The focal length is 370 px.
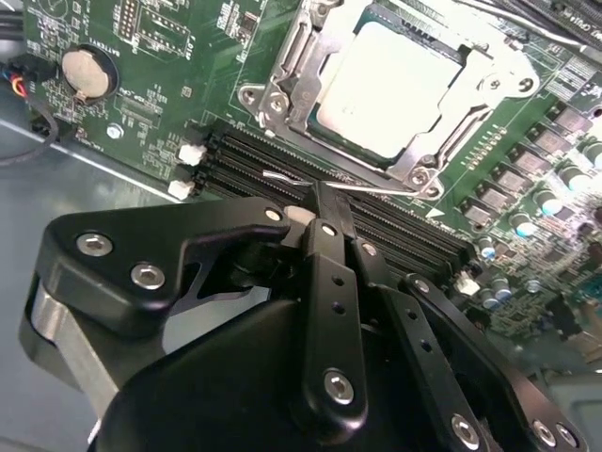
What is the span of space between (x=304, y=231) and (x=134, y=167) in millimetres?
116

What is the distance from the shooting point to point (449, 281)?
0.637 feet

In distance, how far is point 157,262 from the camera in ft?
0.242

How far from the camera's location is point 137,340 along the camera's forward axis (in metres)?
0.069

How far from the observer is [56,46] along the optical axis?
0.159 m

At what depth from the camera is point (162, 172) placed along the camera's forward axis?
0.626 ft

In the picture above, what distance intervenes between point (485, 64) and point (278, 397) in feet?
0.444

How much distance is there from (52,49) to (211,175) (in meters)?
0.086

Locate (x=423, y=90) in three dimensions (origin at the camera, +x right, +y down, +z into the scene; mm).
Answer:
(48, -51, 143)

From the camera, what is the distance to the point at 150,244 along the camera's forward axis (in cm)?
7.7

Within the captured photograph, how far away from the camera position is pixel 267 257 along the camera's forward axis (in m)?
0.108

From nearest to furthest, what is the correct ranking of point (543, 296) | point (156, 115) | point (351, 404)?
point (351, 404)
point (156, 115)
point (543, 296)

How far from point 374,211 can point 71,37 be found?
15.5cm

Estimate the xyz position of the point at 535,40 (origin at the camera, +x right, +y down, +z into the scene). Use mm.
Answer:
(86, -66, 133)

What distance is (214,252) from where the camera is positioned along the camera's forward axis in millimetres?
94

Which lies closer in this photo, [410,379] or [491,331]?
[410,379]

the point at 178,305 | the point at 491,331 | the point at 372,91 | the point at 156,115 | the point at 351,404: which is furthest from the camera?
the point at 491,331

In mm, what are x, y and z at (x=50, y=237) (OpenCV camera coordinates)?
(-45, 2, 67)

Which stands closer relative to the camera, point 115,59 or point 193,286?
point 193,286

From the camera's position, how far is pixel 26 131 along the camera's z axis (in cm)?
17.8

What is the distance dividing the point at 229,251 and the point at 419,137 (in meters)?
0.097

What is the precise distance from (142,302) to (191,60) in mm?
123

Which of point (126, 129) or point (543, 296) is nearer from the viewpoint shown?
point (126, 129)
